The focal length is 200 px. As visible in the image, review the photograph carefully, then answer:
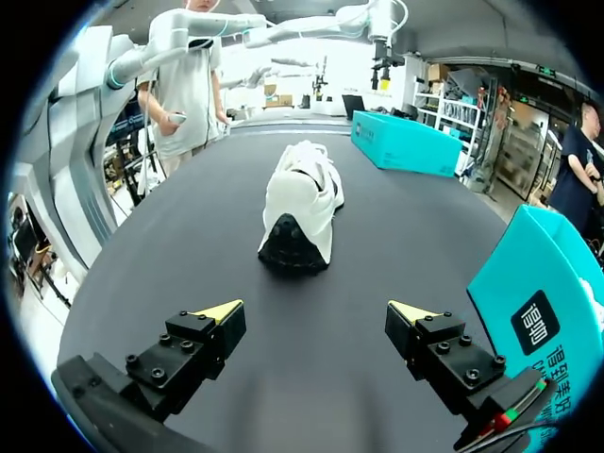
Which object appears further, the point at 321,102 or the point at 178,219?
the point at 321,102

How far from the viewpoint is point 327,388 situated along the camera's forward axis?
0.436 ft

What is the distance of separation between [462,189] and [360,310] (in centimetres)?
55.6

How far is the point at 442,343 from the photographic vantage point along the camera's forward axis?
0.191ft

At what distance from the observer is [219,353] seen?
0.075 metres

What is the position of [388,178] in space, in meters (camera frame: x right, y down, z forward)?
(0.188, -0.141, 0.486)

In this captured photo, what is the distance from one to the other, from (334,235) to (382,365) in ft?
0.635

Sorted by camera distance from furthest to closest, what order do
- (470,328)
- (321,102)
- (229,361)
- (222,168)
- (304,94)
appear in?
(304,94)
(321,102)
(222,168)
(470,328)
(229,361)

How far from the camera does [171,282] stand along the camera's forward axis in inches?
8.08

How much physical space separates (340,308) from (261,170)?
41.8 cm

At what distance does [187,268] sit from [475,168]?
3.553 m

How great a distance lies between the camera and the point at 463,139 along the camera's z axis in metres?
2.536

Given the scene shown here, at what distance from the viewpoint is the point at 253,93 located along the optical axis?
3379 mm

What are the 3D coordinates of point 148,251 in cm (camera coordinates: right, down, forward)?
(-28.0, 3.2, 24.2)

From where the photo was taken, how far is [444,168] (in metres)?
0.537

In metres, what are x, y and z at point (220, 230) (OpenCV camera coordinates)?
(-0.155, -0.003, 0.293)

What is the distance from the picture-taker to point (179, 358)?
49 mm

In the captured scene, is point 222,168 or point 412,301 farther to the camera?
point 222,168

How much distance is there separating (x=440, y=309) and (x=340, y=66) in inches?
187.58

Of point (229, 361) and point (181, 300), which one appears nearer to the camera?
point (229, 361)

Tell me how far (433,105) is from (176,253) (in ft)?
16.420

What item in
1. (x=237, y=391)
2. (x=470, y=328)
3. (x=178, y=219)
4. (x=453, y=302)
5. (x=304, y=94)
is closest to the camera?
(x=237, y=391)

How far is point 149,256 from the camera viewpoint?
235 mm
